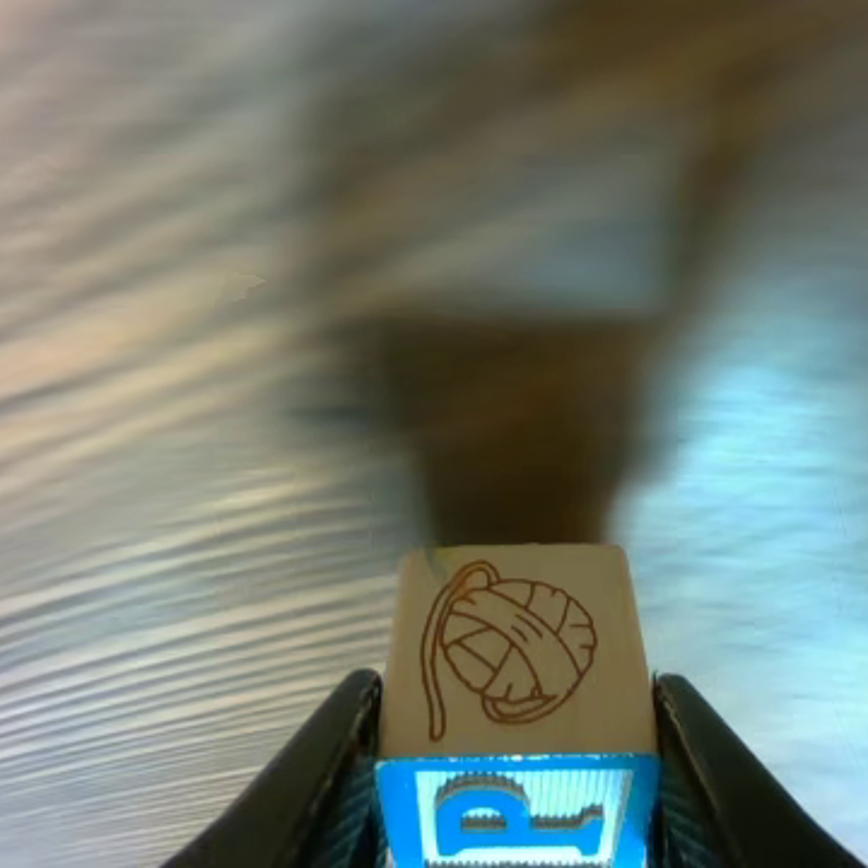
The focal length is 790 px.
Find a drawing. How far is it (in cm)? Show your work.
Pixel: (509, 635)
Edges: (423, 657), (591, 623)
Size in the image = √((591 - 423)² + (657 - 623)²) = 171 px
Physical size ≈ 2.0 cm
Distance from the camera = focal length × physical size / size in the image = 790 × 2.0 / 171 = 9.2 cm
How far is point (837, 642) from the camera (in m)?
0.12
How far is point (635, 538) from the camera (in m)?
0.12
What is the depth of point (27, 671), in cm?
15.6
